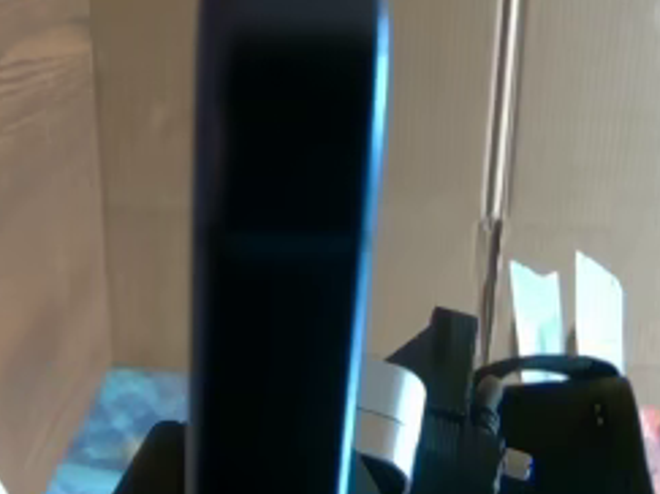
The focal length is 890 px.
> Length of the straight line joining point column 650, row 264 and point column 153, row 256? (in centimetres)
54.2 centimetres
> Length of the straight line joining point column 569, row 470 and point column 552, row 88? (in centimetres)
69.3 centimetres
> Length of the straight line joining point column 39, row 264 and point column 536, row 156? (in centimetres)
51.5 centimetres
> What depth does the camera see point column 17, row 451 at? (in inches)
29.9 inches
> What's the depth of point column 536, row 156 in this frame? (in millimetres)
944 millimetres
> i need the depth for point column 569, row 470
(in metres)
0.279 metres
